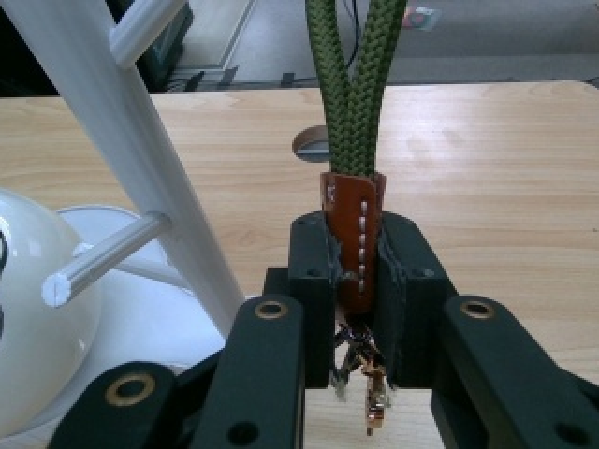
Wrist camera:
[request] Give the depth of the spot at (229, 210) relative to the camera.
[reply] 32.3 cm
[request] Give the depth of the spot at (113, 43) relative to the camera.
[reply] 10.0 cm
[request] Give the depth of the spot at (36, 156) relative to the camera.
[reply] 40.3 cm
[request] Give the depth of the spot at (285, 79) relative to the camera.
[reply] 158.5 cm
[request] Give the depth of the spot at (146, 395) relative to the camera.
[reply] 5.7 cm
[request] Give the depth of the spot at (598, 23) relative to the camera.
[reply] 159.7 cm
